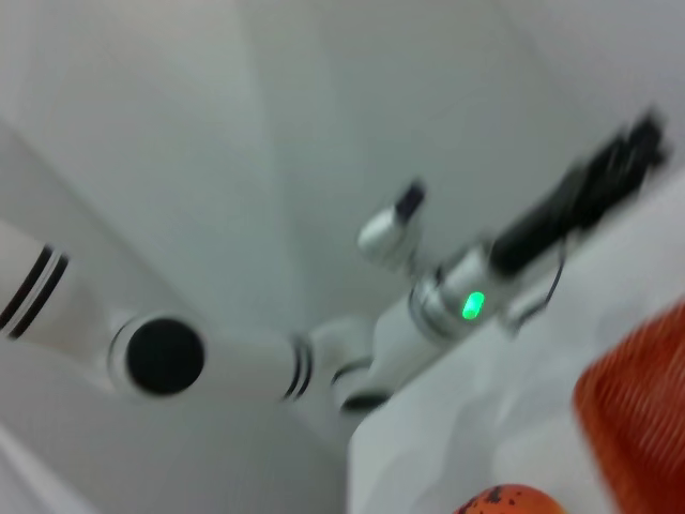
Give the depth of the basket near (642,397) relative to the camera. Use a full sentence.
The distance between the lens and the basket near (642,397) is 44.6 cm.
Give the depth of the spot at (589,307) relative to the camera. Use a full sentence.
The distance between the lens and the spot at (589,307) is 68.5 cm.
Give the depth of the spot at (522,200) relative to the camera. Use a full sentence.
The distance between the lens and the spot at (522,200) is 95.9 cm.
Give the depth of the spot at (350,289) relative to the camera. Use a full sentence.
The distance between the lens and the spot at (350,289) is 111.8 cm.
